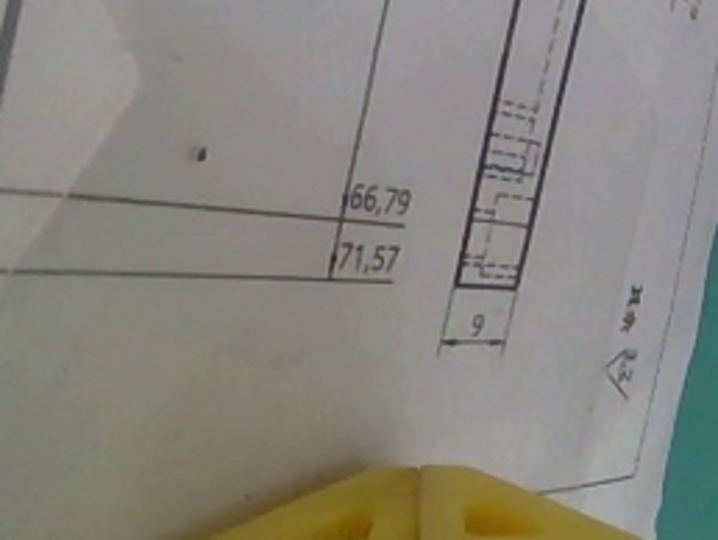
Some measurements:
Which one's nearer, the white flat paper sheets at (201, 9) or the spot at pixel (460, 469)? The white flat paper sheets at (201, 9) is the nearer one.
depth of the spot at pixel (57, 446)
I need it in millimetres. It's about 72 millimetres away.
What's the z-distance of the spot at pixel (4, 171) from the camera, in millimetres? It's roughly 64 millimetres from the lens.
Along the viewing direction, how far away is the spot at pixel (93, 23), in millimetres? Somewhere near 65 millimetres.
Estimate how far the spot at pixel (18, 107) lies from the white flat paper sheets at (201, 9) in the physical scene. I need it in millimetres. roughly 14 millimetres
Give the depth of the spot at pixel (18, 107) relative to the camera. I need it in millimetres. I'd say 64 millimetres.
